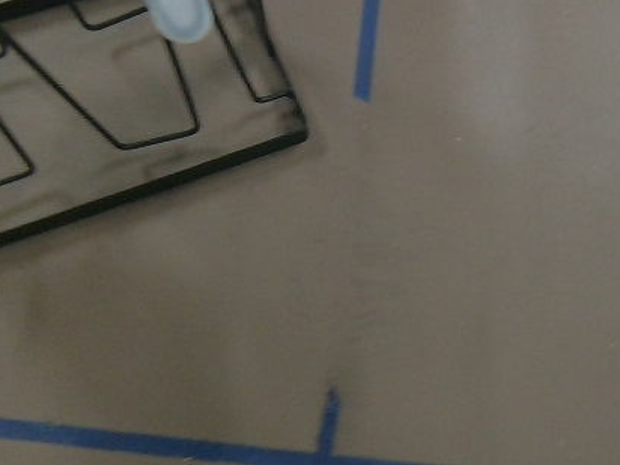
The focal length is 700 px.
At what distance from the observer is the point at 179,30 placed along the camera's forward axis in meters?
0.249

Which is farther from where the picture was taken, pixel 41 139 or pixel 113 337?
pixel 41 139

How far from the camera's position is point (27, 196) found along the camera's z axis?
39.1cm

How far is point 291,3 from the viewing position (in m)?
0.430

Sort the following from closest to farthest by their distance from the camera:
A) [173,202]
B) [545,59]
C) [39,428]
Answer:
[39,428], [173,202], [545,59]

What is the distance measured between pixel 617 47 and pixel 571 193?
10.3cm

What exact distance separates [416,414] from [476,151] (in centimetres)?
15.3

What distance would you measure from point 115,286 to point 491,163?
8.50 inches

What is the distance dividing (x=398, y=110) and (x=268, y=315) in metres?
0.140

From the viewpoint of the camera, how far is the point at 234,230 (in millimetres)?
384

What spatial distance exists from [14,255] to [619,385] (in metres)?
0.324

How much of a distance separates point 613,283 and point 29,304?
1.013ft

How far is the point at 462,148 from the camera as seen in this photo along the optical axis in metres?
0.397

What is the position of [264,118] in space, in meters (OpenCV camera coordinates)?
(-0.025, -0.064, 0.405)

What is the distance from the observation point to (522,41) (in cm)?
42.0

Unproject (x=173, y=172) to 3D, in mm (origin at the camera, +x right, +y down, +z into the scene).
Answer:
(-74, -32, 394)

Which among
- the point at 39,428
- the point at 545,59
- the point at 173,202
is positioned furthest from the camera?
the point at 545,59

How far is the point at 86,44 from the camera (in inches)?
16.60

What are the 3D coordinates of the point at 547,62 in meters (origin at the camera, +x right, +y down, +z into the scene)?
(0.142, -0.102, 0.415)

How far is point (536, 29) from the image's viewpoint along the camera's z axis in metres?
0.423

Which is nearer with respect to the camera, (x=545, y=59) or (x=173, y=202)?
(x=173, y=202)

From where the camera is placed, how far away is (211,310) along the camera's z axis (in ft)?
1.212
